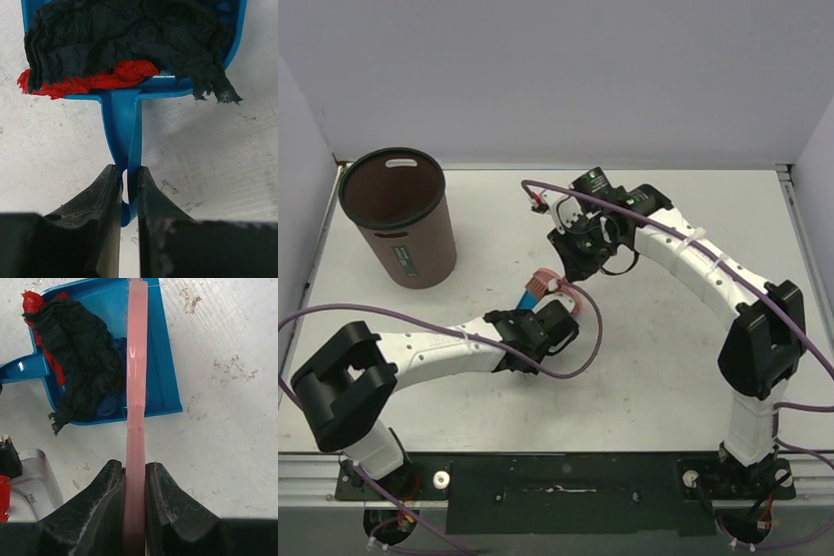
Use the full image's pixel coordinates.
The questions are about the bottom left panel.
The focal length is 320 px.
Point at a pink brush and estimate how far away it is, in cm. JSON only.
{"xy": [135, 361], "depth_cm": 15.3}
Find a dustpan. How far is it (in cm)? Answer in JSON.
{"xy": [161, 368], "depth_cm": 28.2}
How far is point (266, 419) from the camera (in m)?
0.29
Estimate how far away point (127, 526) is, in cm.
11.1
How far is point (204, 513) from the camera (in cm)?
8.4
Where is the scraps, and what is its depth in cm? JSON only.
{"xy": [86, 361], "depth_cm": 26.6}
